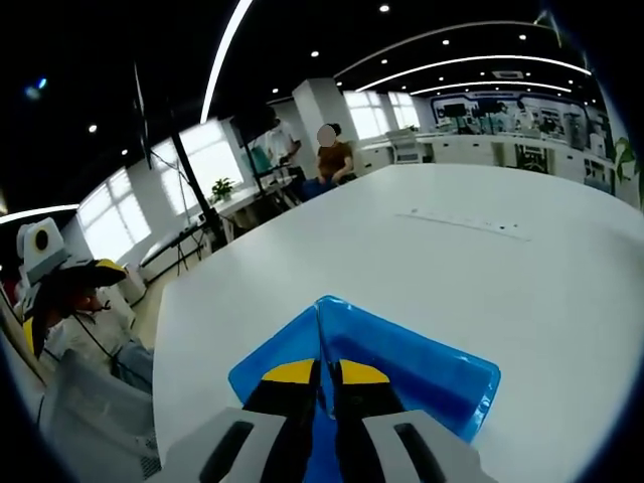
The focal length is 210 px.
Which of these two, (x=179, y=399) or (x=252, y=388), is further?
(x=179, y=399)

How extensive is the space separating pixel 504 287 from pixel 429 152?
8.919 feet

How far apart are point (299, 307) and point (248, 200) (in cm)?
187.4

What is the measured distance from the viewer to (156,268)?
3.184 m

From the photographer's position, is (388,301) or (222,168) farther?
(222,168)

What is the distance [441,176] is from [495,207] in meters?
0.330

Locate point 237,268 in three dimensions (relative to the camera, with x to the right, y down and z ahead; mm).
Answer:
(-201, 26, 462)

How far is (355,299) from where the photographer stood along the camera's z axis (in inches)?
10.28

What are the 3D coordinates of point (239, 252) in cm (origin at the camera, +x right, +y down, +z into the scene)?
(-23.5, -1.4, 55.4)

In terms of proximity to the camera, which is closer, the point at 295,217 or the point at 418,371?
the point at 418,371

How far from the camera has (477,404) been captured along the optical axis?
0.079 meters

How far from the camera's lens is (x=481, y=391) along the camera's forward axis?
8.3 centimetres

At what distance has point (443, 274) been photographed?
0.795ft

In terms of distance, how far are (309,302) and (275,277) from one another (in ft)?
0.382

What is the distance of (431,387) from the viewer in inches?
5.01

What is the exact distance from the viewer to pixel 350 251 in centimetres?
36.9

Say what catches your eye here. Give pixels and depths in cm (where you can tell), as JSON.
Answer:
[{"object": "container", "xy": [428, 374], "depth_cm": 12.9}, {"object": "thin tweezers", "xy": [323, 342]}]

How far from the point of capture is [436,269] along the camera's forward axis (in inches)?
10.08
